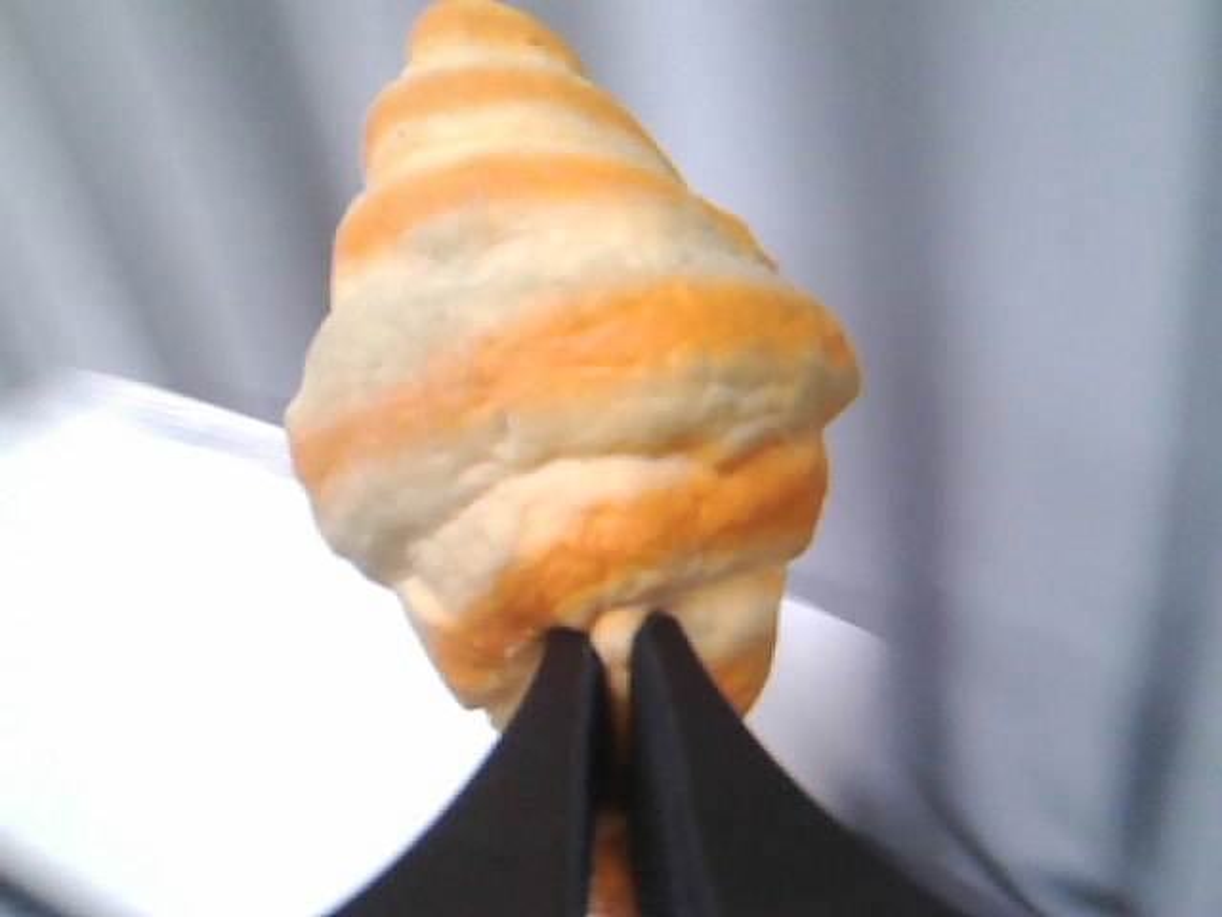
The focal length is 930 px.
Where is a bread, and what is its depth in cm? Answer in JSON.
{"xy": [575, 365], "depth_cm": 10.4}
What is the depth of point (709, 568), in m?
0.11
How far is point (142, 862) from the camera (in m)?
0.40
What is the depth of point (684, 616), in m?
0.11
